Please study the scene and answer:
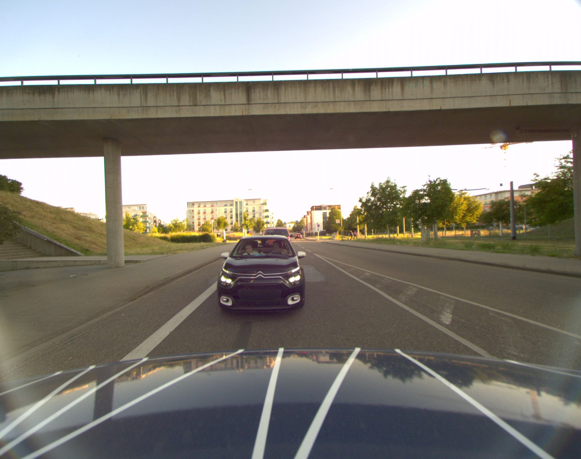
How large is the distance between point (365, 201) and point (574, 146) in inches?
751

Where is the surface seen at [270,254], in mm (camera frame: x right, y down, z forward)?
(-616, 788, 6883)

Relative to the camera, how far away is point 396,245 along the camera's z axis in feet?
71.5

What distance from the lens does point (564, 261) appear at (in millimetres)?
10274

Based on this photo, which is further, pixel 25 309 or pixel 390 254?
pixel 390 254

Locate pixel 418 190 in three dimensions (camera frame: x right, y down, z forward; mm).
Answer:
(11212, -3352, 20416)

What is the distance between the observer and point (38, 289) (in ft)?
20.7

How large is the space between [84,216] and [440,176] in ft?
117

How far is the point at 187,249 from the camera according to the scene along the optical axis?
760 inches

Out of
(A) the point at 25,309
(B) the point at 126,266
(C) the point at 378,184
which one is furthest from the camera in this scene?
(C) the point at 378,184

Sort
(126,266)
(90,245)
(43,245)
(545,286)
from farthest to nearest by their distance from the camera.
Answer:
(90,245)
(43,245)
(126,266)
(545,286)

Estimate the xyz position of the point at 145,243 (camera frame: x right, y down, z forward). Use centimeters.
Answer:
(-1635, 153, 2476)

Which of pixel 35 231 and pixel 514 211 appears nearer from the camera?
pixel 35 231

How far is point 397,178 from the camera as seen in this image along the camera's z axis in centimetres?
2758

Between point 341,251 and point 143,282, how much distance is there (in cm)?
1420

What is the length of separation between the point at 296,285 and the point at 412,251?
15.2 meters

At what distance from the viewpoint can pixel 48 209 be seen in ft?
64.4

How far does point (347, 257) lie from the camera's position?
14322mm

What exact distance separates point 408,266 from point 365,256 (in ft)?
13.6

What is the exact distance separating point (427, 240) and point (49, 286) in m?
24.5

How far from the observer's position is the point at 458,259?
466 inches

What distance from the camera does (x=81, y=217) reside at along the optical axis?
22.2 meters

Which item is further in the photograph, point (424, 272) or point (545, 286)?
point (424, 272)
